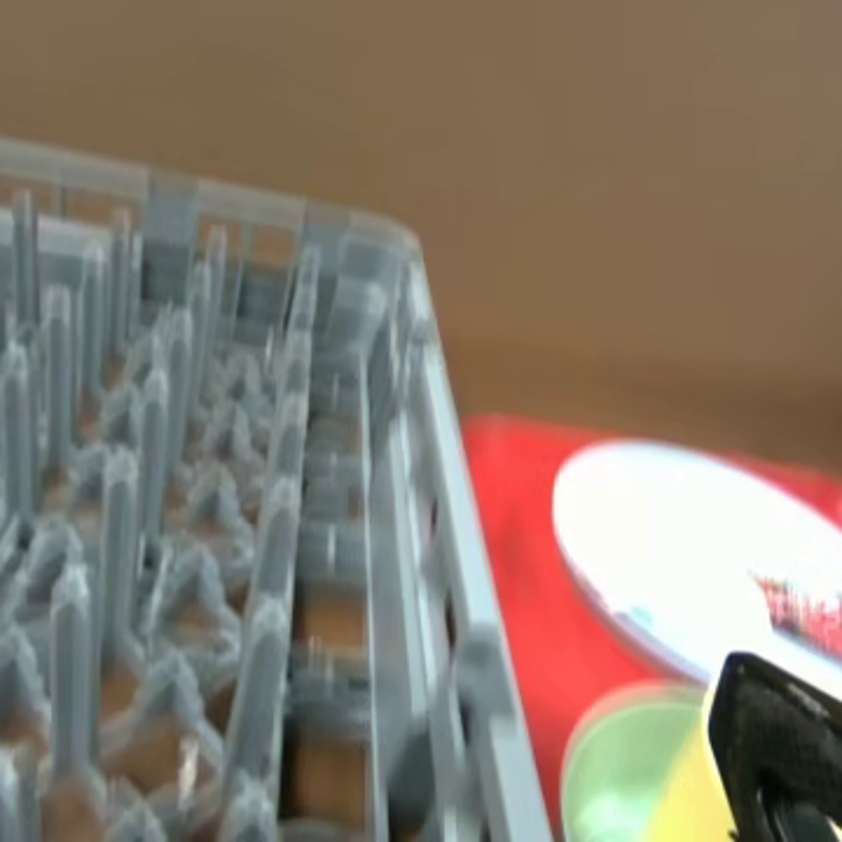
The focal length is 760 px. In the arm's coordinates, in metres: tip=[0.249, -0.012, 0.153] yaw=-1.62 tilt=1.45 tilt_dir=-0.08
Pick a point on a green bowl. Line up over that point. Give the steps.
Green bowl: pixel (625, 740)
Going straight down, the gripper lands: below the picture
Gap right in the picture ~ 0.131 m
Gap up in the picture ~ 0.103 m
Picture right, in the arm's axes = (cos(yaw), sin(yaw)) = (cos(-1.62), sin(-1.62)) = (-0.049, -0.999)
Picture up, in the arm's axes = (-sin(yaw), cos(yaw)) = (0.999, -0.049)
Move = gap right * picture right + gap up * picture up = 0.131 * (-0.049, -0.999) + 0.103 * (0.999, -0.049) = (0.096, -0.136) m
Goal = tip + move = (0.249, -0.012) + (0.096, -0.136) = (0.345, -0.148) m
Length of the move = sqrt(0.096**2 + (-0.136)**2) = 0.166 m
Lined up already (within 0.02 m)? 0.166 >= 0.02, so no
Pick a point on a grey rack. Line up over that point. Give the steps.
Grey rack: pixel (29, 417)
Going straight down, the gripper lands: below the picture
Gap right in the picture ~ -0.104 m
Gap up in the picture ~ 0.185 m
Picture right, in the arm's axes = (cos(yaw), sin(yaw)) = (cos(-1.62), sin(-1.62)) = (-0.049, -0.999)
Picture up, in the arm's axes = (-sin(yaw), cos(yaw)) = (0.999, -0.049)
Move = gap right * picture right + gap up * picture up = -0.104 * (-0.049, -0.999) + 0.185 * (0.999, -0.049) = (0.190, 0.095) m
Goal = tip + move = (0.249, -0.012) + (0.190, 0.095) = (0.439, 0.083) m
Length of the move = sqrt(0.190**2 + 0.095**2) = 0.212 m
Lined up already (within 0.02 m)? 0.212 >= 0.02, so no
